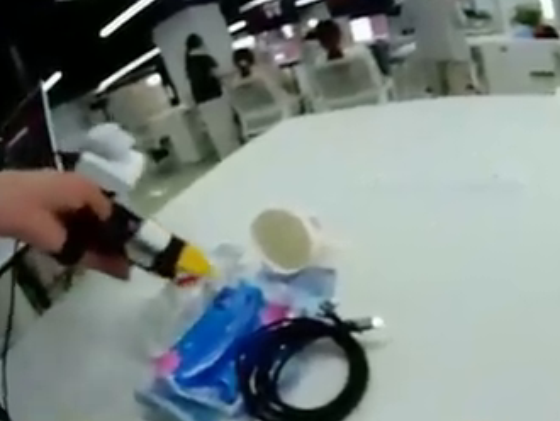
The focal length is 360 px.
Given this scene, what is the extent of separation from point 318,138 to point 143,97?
450.2 cm

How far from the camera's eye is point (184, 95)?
443.8 centimetres

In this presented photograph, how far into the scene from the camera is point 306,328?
303mm

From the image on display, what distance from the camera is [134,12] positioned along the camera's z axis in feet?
12.889

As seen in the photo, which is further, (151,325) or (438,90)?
(438,90)

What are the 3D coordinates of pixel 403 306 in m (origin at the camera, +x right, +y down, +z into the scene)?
(0.119, 0.089, 0.323)

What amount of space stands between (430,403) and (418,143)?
57.1 cm

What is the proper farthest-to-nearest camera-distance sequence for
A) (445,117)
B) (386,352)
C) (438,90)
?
(438,90), (445,117), (386,352)

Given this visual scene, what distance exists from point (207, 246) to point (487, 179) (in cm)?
45.3

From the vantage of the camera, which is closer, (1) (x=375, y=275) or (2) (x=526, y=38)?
(1) (x=375, y=275)

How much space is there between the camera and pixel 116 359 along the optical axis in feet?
1.247

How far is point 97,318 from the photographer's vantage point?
0.480 meters

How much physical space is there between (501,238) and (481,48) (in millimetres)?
2911

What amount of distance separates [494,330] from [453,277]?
82 mm

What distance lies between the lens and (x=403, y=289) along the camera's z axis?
344mm

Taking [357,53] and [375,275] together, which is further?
[357,53]

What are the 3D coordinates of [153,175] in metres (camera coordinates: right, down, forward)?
(-1.641, -0.488, 4.510)

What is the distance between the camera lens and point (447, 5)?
216.7 cm

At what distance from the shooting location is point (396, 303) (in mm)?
330

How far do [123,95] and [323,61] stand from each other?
137.17 inches

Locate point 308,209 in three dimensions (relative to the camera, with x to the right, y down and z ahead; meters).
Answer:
(0.044, -0.002, 0.572)

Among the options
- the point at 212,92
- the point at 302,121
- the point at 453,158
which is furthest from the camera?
the point at 212,92

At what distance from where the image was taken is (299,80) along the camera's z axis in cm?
310.8
